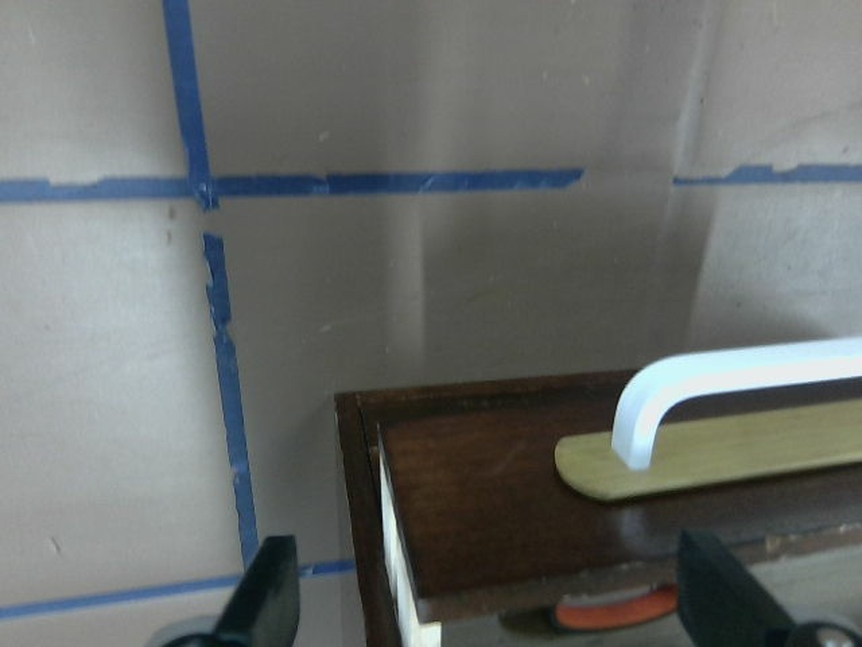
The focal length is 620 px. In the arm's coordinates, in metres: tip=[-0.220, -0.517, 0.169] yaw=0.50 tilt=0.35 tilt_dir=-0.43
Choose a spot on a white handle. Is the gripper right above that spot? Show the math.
White handle: at (692, 383)
Where the gripper would land: (384, 306)
Offset right in the picture ≈ 0.096 m
Offset up in the picture ≈ 0.007 m, after correcting for the viewing angle (in raw pixels, the point is below the landing spot)
Picture right, in the arm's axes = (cos(yaw), sin(yaw)) = (cos(0.50), sin(0.50)) = (0.878, 0.479)
Picture up, in the arm's axes = (-sin(yaw), cos(yaw)) = (-0.479, 0.878)
Move = offset right * picture right + offset up * picture up = 0.096 * (0.878, 0.479) + 0.007 * (-0.479, 0.878) = (0.081, 0.052) m
Target = tip + move = (-0.220, -0.517) + (0.081, 0.052) = (-0.139, -0.465) m
Distance to move = sqrt(0.081^2 + 0.052^2) = 0.096 m
Lined up (within 0.02 m)? 0.096 >= 0.02, so no
